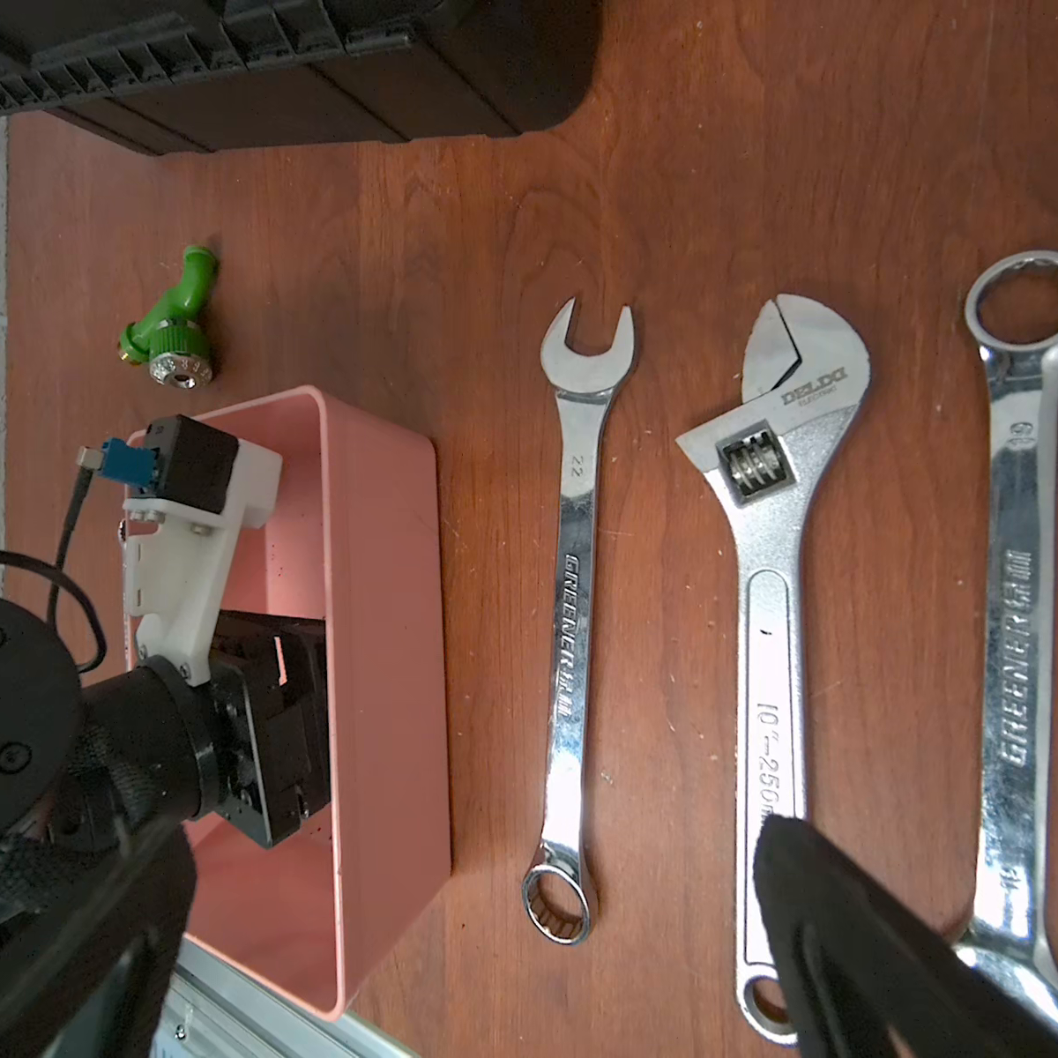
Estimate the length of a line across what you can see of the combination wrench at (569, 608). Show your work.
Physical size: about 23.7 cm
Edges: (545, 937), (588, 355)
Apparent size = sqrt((588 - 545)^2 + (937 - 355)^2) = 584 px
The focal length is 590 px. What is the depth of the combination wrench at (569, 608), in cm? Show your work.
Depth = focal length * physical size / apparent size = 590 * 23.7 / 584 = 23.9 cm
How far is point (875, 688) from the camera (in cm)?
19.9
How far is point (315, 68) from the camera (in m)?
0.24
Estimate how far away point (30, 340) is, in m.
0.58
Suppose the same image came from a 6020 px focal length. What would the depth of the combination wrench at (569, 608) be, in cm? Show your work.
Depth = focal length * physical size / apparent size = 6020 * 23.7 / 584 = 244.3 cm
